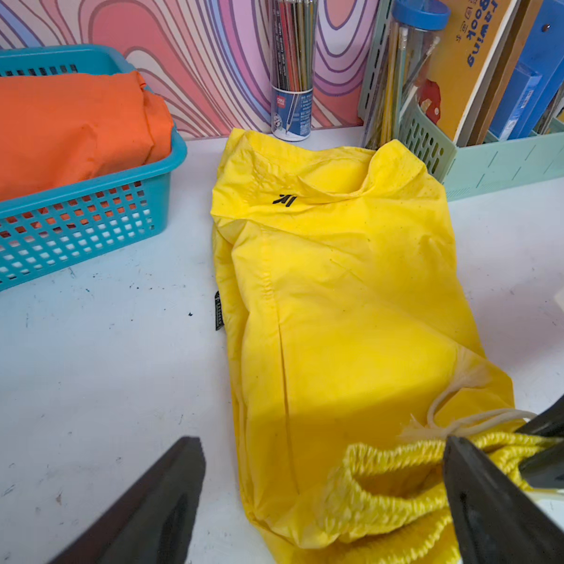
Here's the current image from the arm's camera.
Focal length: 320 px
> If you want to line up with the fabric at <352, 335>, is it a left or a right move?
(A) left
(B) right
(B) right
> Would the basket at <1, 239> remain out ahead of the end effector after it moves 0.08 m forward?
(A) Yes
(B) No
(A) Yes
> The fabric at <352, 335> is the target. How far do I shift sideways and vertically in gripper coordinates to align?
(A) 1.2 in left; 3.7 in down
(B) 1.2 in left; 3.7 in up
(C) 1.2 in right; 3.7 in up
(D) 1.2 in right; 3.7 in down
(D) 1.2 in right; 3.7 in down
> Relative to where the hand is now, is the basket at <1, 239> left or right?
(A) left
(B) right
(A) left
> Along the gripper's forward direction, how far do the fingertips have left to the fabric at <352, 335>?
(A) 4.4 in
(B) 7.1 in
(B) 7.1 in
